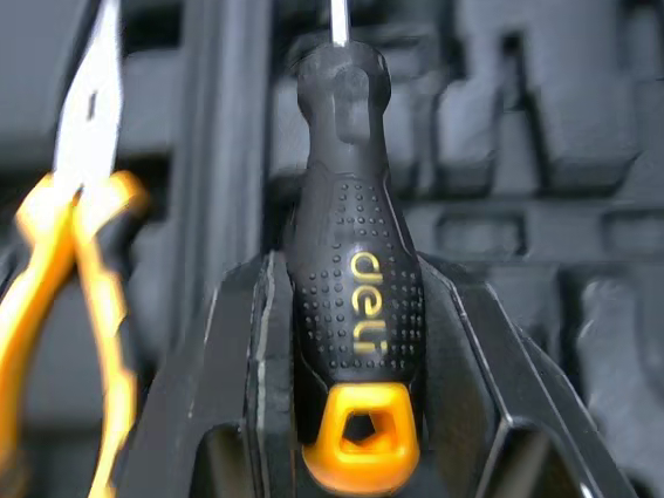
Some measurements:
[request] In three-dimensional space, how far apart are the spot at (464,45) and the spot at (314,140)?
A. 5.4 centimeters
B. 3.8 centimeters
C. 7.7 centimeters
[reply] C
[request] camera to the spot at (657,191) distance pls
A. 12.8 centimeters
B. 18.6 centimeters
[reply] A
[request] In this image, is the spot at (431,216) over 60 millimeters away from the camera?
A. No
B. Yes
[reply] B
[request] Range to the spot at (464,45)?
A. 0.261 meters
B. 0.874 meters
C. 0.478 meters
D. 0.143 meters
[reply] D
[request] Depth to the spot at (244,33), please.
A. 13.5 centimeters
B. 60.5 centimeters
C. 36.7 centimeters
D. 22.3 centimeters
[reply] A
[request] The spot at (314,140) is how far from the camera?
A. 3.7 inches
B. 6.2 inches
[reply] A
